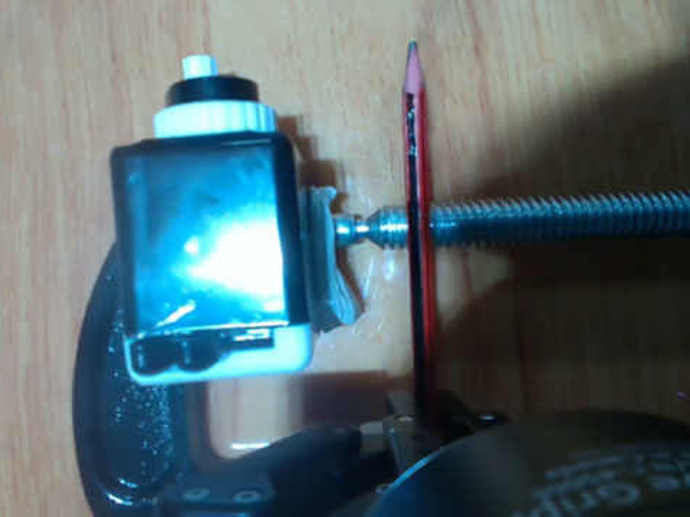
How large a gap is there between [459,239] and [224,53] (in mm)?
106

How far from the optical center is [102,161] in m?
0.232

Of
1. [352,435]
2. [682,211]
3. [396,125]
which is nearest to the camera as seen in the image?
[352,435]

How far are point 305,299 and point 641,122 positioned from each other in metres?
0.146

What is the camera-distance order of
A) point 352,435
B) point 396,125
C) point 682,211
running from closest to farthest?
1. point 352,435
2. point 682,211
3. point 396,125

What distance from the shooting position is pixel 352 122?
9.06 inches

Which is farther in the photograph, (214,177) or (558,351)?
(558,351)

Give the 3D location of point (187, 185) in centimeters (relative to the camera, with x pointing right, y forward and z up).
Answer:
(-3.6, 14.9, 1.7)

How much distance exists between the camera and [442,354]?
232 mm

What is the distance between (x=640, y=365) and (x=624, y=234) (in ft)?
0.162

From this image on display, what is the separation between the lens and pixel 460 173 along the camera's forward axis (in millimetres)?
230

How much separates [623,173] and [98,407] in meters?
0.196

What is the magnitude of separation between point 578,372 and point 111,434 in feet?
0.534

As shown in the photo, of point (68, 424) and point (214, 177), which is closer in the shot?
point (214, 177)

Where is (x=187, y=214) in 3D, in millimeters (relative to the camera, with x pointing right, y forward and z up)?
(-36, 149, 10)

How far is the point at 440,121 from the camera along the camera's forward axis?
0.754ft

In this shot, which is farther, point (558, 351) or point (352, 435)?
point (558, 351)

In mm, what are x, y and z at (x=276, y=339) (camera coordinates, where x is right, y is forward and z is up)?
(-16, 149, -19)

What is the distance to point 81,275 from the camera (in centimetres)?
23.3

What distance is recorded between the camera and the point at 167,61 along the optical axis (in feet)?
0.756

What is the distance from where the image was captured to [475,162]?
230mm

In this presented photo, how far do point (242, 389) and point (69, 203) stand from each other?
9.2cm

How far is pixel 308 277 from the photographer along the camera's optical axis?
0.537ft
